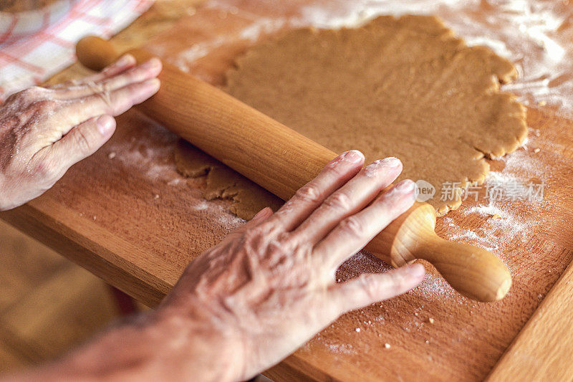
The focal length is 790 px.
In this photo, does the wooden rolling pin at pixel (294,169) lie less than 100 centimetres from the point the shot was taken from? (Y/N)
Y

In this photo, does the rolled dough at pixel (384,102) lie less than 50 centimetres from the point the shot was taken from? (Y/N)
N

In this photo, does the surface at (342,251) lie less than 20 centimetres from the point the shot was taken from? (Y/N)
N

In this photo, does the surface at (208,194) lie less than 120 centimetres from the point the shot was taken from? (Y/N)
Y

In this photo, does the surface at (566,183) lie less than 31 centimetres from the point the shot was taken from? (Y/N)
N

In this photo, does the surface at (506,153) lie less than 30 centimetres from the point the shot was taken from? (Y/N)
N

